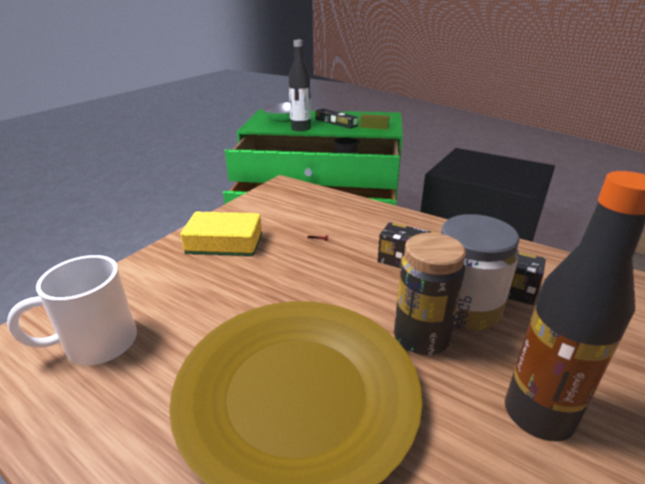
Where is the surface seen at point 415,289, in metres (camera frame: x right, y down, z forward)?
(0.090, 0.046, 0.413)

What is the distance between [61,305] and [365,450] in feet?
1.023

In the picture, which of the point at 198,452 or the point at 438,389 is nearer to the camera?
the point at 198,452

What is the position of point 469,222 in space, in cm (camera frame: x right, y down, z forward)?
(16.4, -2.2, 47.9)

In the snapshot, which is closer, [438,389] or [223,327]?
[438,389]

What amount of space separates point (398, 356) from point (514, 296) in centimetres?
19.3

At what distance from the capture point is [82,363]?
44.2cm

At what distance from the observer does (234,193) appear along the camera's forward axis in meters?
1.420

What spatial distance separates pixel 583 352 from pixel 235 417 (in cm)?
29.1

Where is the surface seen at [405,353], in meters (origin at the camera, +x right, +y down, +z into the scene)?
(0.084, 0.114, 0.434)

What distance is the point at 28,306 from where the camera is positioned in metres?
0.410

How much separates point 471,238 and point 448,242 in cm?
4.3

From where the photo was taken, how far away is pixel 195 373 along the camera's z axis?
41.6 centimetres

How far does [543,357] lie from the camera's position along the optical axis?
342 mm

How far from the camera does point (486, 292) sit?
17.87 inches

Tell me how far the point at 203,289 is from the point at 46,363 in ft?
0.623

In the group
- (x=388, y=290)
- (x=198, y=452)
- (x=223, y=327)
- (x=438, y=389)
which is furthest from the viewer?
(x=388, y=290)

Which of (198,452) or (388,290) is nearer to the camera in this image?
(198,452)

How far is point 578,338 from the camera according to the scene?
0.315 m

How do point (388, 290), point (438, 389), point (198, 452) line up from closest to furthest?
point (198, 452) < point (438, 389) < point (388, 290)

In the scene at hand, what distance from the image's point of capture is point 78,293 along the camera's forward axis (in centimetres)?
47.1

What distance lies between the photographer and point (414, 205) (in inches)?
94.56

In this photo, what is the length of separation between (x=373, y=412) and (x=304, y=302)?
6.12 inches
